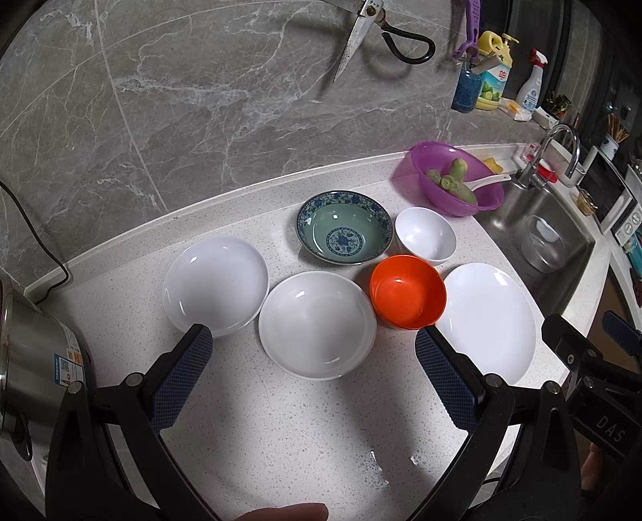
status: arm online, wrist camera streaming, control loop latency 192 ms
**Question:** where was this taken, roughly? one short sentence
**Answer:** It's a kitchen counter next to a sink.

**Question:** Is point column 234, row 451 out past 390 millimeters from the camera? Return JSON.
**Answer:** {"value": false}

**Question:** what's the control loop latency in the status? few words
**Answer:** 192 ms

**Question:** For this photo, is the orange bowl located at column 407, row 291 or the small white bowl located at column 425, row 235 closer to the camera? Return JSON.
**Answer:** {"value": "orange bowl"}

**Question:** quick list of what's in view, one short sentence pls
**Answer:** There are several bowls and plates, a purple basin with green vegetables, scissors, a metal pot, cleaning bottles, a faucet and a sink.

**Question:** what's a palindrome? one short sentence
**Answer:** A palindrome is a word or phrase that reads the same forwards and backwards, like "level".

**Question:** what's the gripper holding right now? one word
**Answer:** Nothing

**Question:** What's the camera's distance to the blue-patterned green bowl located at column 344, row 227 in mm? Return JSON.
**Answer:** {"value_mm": 423}

